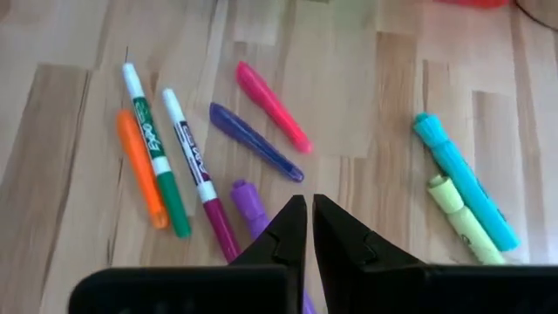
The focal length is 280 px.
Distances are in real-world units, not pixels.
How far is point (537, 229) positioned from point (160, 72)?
323 millimetres

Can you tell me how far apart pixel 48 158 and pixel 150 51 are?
0.348ft

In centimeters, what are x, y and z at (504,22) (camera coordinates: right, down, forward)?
(20.7, -12.7, 26.4)

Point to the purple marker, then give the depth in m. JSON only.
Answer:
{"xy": [251, 207], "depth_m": 0.196}

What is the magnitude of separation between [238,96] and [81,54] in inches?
4.83

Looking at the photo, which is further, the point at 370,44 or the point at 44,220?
the point at 370,44

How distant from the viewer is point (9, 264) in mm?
185

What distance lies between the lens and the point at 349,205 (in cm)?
21.5

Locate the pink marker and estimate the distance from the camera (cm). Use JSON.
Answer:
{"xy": [272, 105], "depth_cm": 21.6}

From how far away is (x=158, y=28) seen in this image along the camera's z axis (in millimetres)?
225

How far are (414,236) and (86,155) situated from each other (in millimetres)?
249

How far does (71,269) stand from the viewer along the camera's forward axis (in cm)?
18.8

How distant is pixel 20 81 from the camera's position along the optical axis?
20.7 cm

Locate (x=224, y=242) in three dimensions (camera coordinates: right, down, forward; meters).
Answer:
(-0.039, 0.056, 0.190)

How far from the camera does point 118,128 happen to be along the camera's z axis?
20.2 cm

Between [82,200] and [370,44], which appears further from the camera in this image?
[370,44]

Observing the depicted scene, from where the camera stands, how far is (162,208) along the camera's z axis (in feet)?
0.635

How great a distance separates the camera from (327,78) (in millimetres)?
232
